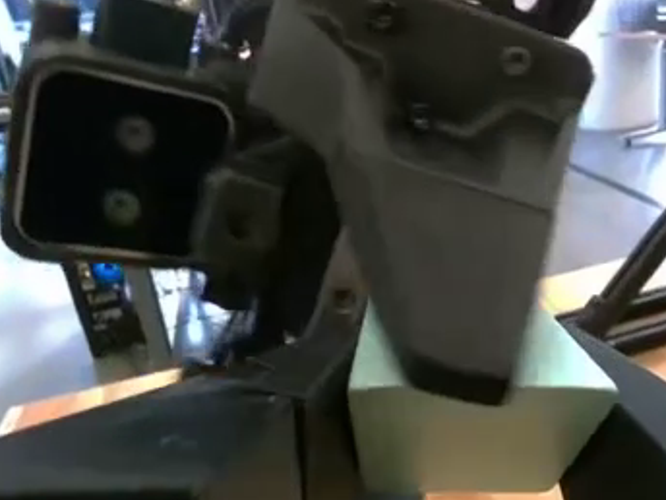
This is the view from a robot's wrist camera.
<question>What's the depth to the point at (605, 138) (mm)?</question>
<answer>Approx. 4294 mm</answer>
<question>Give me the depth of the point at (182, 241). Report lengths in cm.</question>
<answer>Approx. 16.0 cm</answer>
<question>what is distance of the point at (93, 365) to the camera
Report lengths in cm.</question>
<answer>Approx. 247.4 cm</answer>
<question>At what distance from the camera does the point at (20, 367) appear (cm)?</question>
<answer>Approx. 255.6 cm</answer>
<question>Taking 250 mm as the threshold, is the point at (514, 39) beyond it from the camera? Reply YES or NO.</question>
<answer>NO</answer>
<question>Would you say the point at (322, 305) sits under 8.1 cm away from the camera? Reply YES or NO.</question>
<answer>NO</answer>
